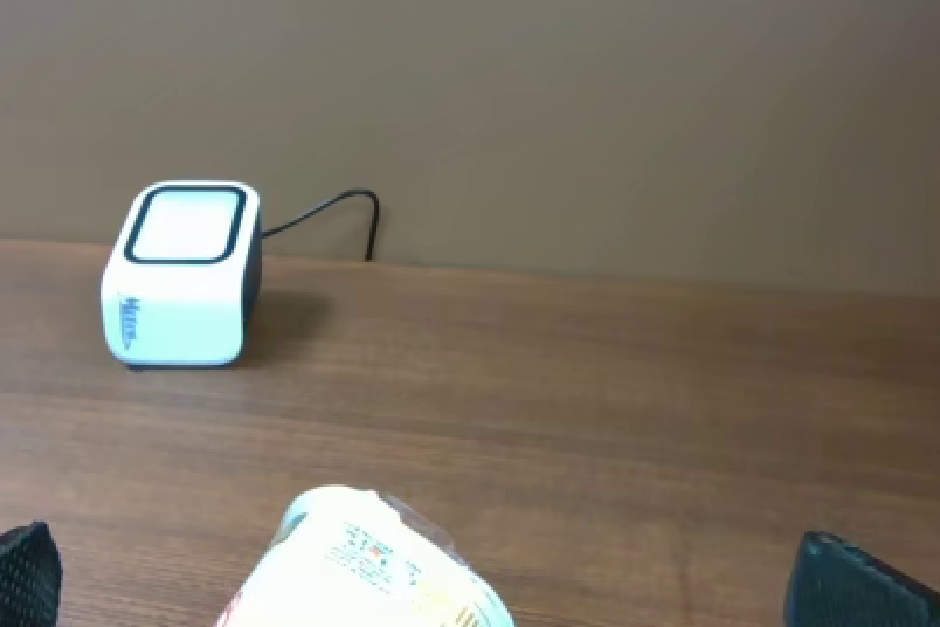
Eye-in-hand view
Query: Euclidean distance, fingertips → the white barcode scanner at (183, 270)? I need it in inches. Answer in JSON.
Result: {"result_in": 16.6}
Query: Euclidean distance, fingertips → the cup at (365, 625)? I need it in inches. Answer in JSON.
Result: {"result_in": 5.4}
